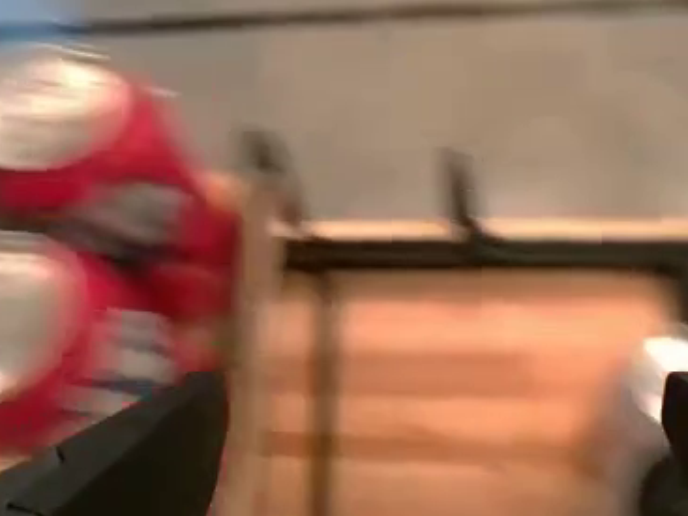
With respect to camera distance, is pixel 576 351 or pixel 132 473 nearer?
pixel 132 473

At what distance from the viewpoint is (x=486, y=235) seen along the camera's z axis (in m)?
0.44

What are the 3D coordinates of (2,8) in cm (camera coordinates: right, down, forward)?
(-112.6, -82.6, 217.2)

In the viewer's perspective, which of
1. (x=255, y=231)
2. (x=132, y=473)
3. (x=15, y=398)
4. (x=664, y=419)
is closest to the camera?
(x=132, y=473)

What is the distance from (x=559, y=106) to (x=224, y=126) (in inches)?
35.67

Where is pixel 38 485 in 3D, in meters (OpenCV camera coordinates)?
(-0.032, 0.024, 0.067)

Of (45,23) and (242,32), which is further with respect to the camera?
(45,23)

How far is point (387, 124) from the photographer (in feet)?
5.35

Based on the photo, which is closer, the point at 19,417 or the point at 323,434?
the point at 19,417

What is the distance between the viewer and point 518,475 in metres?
0.37

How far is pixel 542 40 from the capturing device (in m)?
1.67

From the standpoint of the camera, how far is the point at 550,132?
151.7 centimetres

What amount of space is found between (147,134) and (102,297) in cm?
6.1

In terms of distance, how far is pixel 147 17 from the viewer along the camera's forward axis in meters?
2.02

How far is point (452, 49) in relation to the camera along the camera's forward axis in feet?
5.63

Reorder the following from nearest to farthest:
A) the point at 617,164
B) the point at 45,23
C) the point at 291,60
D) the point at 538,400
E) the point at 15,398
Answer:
the point at 15,398
the point at 538,400
the point at 617,164
the point at 291,60
the point at 45,23

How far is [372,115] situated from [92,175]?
1.50 meters

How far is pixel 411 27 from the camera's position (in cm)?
178.7

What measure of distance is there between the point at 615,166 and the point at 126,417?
153.2 centimetres

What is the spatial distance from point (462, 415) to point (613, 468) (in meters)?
0.10

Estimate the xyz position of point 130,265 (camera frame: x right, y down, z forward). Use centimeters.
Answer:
(-7.2, 0.3, 21.6)

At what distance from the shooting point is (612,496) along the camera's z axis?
35.3 centimetres

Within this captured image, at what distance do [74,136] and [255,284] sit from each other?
101 mm
